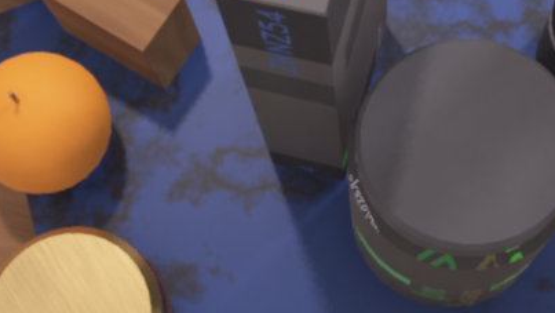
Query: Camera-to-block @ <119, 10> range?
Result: ~46 cm
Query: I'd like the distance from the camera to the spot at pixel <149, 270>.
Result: ~44 cm
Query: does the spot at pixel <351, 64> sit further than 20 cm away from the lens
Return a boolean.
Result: true
